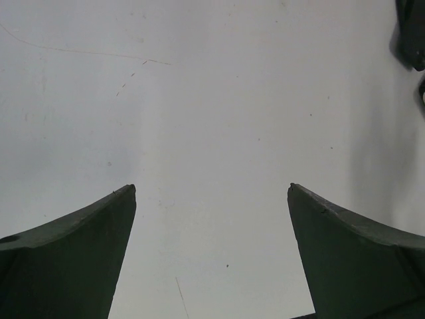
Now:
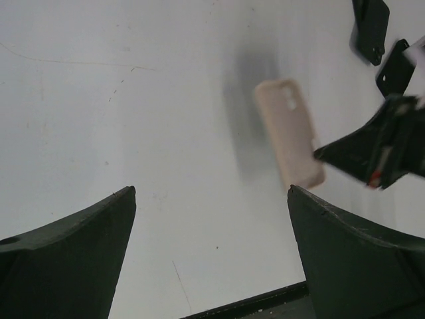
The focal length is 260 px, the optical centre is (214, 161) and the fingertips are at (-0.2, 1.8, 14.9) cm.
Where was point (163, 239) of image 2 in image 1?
[167, 252]
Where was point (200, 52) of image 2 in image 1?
[220, 47]
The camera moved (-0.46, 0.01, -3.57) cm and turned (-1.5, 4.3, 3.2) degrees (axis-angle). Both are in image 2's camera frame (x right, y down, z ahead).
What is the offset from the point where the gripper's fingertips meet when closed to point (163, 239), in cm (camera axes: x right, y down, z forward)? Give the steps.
Same point in image 1: (167, 252)
Lens distortion: small
Without the rotation = (167, 252) rotated by (1.5, -4.3, -3.2) degrees = (152, 249)
Parallax in x = 152 − 163 = -11 px
Pixels from centre = 152 − 214 = -62 px
Depth = (focal length × move right − pixels from centre × move ahead) / parallax = (260 × (-0.46) − (-62) × (-3.57)) / (-11) = (-119.6 − 221.34) / (-11) = -340.94 / (-11) = 31.0 cm
Right of the camera = (x − centre x) × depth / focal length = (163 − 214) × 31.0 / 260 = -6.1 cm
Down from the camera = (y − centre y) × depth / focal length = (239 − 161) × 31.0 / 260 = 9.3 cm
Offset = (right, down, depth) − fingertips = (-6.1, 9.3, 31.0) − (-0.2, 1.8, 14.9) = (-5.9, 7.5, 16.1) cm
Between the fingers? no
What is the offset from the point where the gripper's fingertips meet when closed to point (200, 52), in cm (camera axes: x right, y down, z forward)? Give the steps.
Same point in image 1: (220, 47)
Lens distortion: small
Without the rotation = (220, 47) rotated by (1.5, -4.3, -3.2) degrees = (194, 39)
Parallax in y = 39 − 52 = -13 px
Pixels from centre = 39 − 161 = -122 px
Depth = (focal length × move down − pixels from centre × move ahead) / parallax = (260 × 0.01 − (-122) × (-3.57)) / (-13) = (2.6 − 435.54) / (-13) = -432.94 / (-13) = 33.3 cm
Right of the camera = (x − centre x) × depth / focal length = (200 − 214) × 33.3 / 260 = -1.8 cm
Down from the camera = (y − centre y) × depth / focal length = (52 − 161) × 33.3 / 260 = -14.0 cm
Offset = (right, down, depth) − fingertips = (-1.8, -14.0, 33.3) − (-0.2, 1.8, 14.9) = (-1.6, -15.8, 18.4) cm
Between the fingers? no
